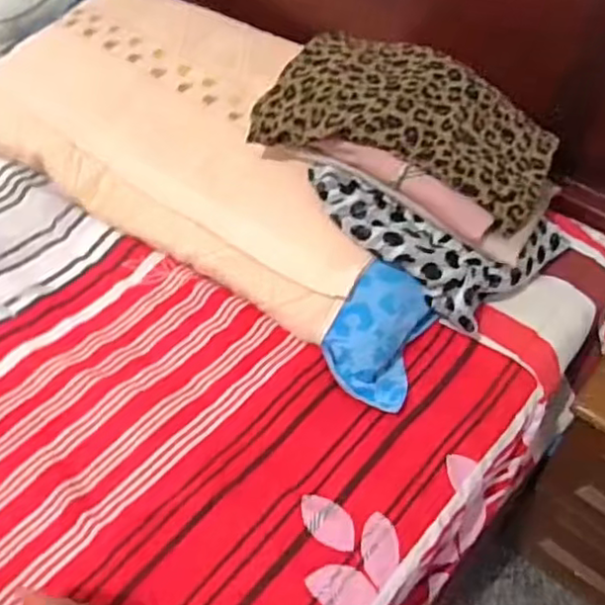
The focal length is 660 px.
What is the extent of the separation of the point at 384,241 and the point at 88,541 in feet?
1.198

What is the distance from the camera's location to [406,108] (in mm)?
638

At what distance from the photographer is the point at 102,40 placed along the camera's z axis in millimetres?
895

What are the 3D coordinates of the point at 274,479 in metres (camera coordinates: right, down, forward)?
(-0.024, 0.158, 0.590)

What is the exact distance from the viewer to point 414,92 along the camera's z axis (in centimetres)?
65.1

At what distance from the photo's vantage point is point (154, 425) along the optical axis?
0.626 meters

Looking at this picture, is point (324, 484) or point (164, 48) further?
point (164, 48)

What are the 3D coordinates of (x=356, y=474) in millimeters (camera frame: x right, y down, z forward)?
(50, 155, 592)

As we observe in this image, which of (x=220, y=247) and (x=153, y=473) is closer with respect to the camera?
(x=153, y=473)

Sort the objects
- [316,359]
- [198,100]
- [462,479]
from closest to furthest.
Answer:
[462,479]
[316,359]
[198,100]

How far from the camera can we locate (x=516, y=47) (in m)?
0.819

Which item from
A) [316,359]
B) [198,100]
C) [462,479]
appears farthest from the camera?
[198,100]

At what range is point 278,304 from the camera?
0.660 metres

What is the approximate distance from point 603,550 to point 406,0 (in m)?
0.816

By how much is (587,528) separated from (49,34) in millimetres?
1019

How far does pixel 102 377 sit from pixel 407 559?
1.102 feet

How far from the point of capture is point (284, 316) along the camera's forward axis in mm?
659

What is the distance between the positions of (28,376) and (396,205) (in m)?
0.401

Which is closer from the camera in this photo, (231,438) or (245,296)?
(231,438)

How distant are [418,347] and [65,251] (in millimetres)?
418

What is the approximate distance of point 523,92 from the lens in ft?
2.704

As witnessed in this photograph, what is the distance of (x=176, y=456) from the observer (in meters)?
0.605

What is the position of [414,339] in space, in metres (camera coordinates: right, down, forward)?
(0.116, 0.038, 0.668)
